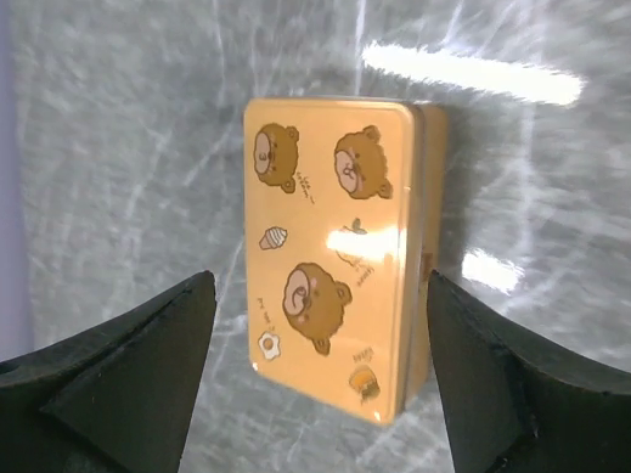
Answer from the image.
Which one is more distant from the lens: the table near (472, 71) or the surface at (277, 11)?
surface at (277, 11)
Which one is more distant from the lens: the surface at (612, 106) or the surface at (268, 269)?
surface at (268, 269)
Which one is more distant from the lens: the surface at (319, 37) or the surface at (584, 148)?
surface at (319, 37)
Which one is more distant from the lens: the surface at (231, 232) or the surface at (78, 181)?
surface at (78, 181)
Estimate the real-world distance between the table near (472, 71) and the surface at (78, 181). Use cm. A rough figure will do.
45
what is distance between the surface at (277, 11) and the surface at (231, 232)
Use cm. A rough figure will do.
18
